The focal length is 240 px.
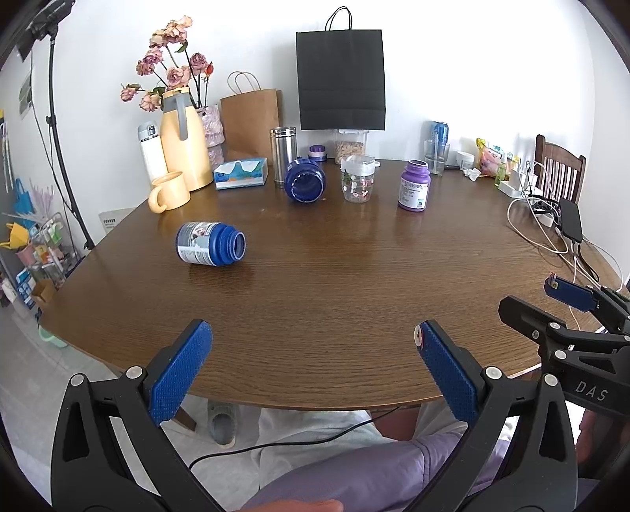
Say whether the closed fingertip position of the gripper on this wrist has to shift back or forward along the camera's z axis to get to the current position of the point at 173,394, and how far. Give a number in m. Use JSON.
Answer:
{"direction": "back", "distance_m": 0.065}

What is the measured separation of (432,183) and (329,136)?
0.382 meters

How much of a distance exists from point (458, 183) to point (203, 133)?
790 millimetres

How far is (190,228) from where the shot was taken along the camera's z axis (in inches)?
12.34

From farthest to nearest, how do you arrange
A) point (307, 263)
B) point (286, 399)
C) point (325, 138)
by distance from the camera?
1. point (325, 138)
2. point (307, 263)
3. point (286, 399)

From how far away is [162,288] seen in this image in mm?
301

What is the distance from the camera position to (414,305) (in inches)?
10.62

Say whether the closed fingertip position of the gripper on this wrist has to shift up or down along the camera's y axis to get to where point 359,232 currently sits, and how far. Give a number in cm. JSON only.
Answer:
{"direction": "up", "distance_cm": 7.2}

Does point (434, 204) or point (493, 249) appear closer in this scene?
point (493, 249)

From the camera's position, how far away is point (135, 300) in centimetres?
27.9

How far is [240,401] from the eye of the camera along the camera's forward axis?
18.3cm

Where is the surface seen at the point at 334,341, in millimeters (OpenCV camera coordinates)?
(22, 89, 236)

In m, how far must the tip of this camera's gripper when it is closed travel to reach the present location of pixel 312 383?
0.107

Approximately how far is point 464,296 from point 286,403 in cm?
25.3

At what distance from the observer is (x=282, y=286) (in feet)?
1.001

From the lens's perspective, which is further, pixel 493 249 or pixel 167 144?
pixel 167 144

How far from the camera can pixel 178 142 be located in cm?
52.7

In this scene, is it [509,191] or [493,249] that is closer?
[493,249]

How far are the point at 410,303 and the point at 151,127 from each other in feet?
2.199

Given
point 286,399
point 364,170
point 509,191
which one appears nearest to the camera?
point 286,399

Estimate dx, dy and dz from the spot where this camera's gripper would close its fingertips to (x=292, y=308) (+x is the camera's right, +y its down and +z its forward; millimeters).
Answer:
(-23, 27, 146)

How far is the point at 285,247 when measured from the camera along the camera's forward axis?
1.231 feet

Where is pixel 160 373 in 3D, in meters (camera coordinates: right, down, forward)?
(-0.052, 0.040, 0.064)

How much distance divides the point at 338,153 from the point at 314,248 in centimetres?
48.6

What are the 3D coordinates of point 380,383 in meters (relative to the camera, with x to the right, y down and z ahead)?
(0.062, 0.118, 0.195)

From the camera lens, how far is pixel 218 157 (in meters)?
0.762

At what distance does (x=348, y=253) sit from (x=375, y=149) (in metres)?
0.602
